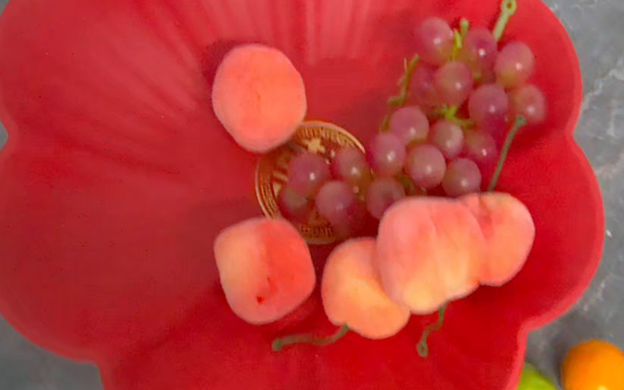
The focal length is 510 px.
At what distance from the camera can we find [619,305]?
0.25 metres

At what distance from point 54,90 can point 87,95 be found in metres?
0.01

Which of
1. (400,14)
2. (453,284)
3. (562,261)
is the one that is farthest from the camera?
(400,14)

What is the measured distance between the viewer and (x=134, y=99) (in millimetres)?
256

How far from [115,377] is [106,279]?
43mm

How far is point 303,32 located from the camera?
283 millimetres

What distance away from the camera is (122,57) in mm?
252

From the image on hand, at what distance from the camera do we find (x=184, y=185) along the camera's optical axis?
260 mm

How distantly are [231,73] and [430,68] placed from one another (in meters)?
0.09

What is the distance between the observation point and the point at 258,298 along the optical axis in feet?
0.69

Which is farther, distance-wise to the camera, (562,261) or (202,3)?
(202,3)

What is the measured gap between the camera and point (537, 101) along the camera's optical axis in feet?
0.75

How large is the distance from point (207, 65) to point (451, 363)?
0.18 meters

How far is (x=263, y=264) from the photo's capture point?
0.21m

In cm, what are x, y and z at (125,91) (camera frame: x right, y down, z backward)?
(-8.1, -4.2, -25.4)

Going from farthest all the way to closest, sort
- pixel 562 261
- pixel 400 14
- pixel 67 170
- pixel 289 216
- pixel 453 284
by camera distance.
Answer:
pixel 400 14
pixel 289 216
pixel 67 170
pixel 562 261
pixel 453 284

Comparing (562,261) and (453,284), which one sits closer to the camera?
(453,284)

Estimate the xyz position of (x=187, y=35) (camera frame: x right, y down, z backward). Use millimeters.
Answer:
(-57, -70, -268)

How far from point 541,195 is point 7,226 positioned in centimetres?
21.8

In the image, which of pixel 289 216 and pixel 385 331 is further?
pixel 289 216

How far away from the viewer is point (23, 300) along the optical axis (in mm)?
196

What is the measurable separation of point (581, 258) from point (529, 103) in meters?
0.07

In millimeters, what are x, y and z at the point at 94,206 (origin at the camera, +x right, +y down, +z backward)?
(-89, 6, -231)
